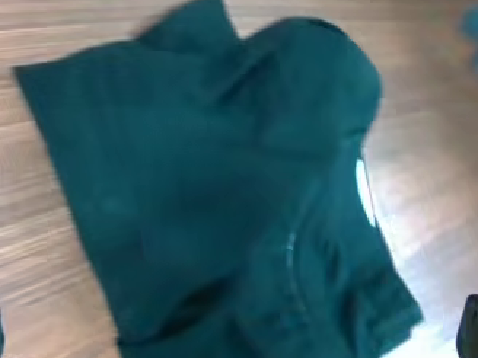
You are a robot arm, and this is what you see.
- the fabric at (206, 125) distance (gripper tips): 271 millimeters
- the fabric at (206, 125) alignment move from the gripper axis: left: 21 millimeters, down: 69 millimeters
